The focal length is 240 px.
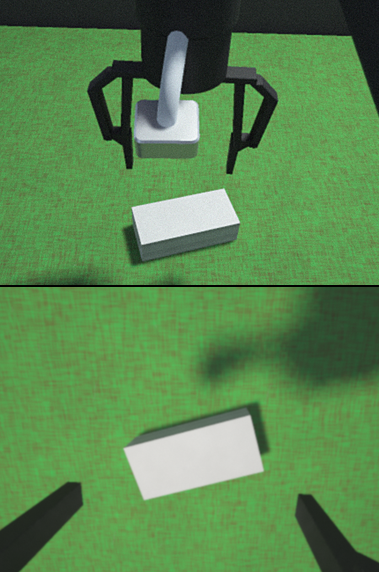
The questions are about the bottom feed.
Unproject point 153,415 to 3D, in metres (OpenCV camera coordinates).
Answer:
(-0.035, -0.014, 0.247)

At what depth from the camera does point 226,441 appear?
0.690 feet

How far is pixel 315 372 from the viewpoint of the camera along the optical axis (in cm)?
21.4

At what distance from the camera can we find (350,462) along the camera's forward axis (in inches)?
9.22

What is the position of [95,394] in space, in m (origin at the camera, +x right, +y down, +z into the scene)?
(-0.091, -0.035, 0.249)

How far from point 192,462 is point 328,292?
0.193 metres

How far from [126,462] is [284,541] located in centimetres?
20.1

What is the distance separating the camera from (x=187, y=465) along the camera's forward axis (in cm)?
22.2

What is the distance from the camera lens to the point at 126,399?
0.246m

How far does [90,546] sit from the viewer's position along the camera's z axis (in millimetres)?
304

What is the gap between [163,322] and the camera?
0.221 metres

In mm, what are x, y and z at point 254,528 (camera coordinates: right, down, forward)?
(75, 114, 271)

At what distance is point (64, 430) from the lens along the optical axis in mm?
264

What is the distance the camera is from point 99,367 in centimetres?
24.0
